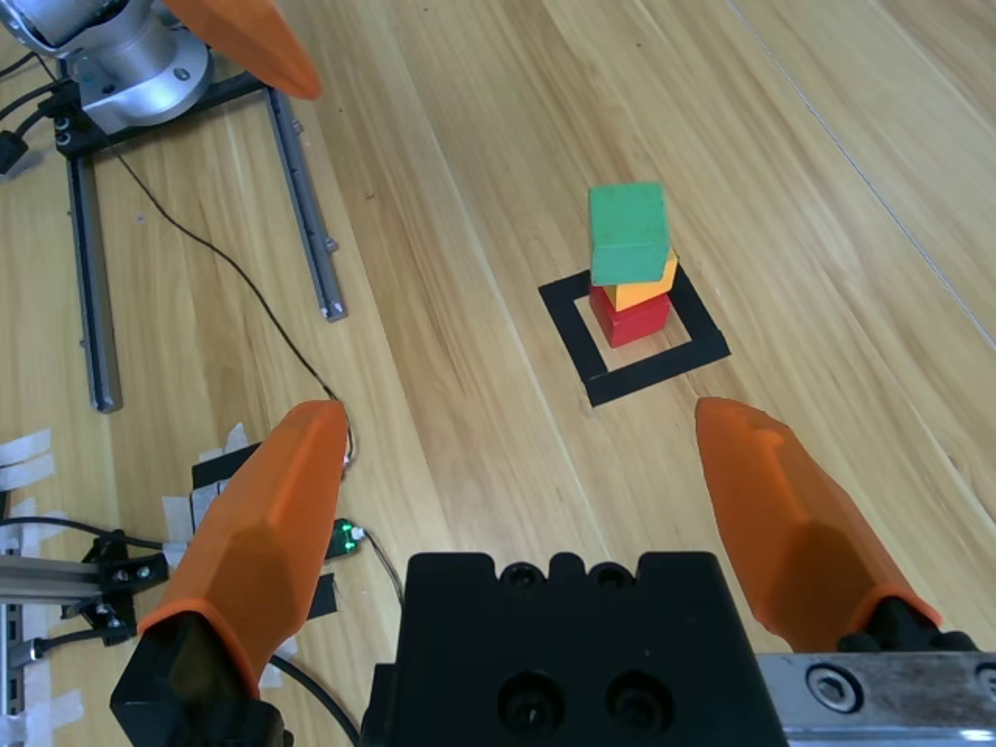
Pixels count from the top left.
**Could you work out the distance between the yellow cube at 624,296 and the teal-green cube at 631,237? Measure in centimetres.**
approx. 5.5 centimetres

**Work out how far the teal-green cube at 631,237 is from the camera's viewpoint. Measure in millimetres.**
approx. 322 millimetres

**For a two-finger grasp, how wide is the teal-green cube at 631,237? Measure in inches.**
approx. 1.6 inches

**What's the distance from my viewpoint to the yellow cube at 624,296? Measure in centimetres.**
approx. 37.1 centimetres

